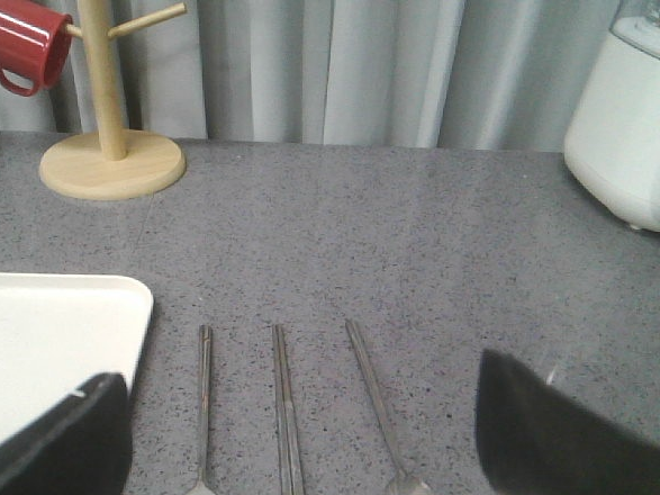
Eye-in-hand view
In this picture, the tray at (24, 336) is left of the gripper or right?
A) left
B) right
A
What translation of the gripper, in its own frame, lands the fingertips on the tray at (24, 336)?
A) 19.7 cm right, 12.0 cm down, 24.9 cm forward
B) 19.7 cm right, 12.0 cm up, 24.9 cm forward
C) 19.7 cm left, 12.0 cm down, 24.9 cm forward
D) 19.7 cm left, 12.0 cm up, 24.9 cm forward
C
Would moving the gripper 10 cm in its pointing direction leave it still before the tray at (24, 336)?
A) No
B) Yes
B
